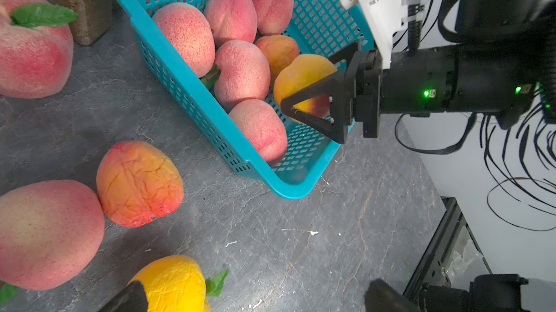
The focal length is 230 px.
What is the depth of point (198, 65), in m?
0.26
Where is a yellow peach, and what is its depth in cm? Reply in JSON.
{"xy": [177, 308], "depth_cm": 17.3}
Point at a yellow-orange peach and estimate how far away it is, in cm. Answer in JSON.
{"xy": [303, 71], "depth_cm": 25.5}
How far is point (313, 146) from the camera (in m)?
0.27
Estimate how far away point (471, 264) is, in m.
0.55
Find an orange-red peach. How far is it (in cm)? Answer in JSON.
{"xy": [139, 184], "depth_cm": 18.9}
